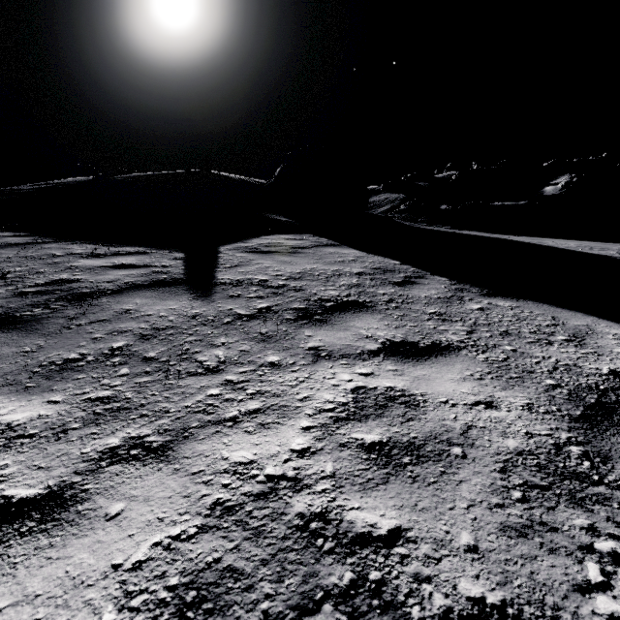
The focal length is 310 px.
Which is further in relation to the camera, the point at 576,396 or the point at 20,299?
the point at 20,299

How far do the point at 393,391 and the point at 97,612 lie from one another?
1493 mm

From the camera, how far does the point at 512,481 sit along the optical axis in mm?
1195

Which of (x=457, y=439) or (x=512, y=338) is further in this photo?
(x=512, y=338)

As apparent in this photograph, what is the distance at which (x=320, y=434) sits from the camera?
1.42 m

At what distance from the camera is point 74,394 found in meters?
1.84

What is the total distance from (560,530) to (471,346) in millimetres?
1640

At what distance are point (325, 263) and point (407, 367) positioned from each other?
10.7ft

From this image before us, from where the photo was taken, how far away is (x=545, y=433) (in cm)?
150

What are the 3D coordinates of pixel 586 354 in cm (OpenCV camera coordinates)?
(214, 34, 240)

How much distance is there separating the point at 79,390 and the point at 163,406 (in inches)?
25.2

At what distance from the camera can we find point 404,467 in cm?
124

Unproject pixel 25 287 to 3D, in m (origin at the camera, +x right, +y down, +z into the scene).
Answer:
(-3.33, -0.27, 3.63)

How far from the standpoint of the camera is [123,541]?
3.00 feet

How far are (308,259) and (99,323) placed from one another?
3.44m

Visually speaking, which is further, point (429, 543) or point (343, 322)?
point (343, 322)

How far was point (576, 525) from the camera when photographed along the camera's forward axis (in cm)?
103

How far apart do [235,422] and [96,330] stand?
6.16 ft

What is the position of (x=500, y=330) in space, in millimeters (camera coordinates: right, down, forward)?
(1728, 189, 2814)

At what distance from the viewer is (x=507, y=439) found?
1.45 m

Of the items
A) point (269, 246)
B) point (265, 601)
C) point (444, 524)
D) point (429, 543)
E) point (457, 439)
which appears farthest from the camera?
point (269, 246)

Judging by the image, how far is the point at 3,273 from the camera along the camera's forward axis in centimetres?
423

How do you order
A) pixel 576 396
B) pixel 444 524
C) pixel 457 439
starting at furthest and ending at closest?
pixel 576 396 → pixel 457 439 → pixel 444 524
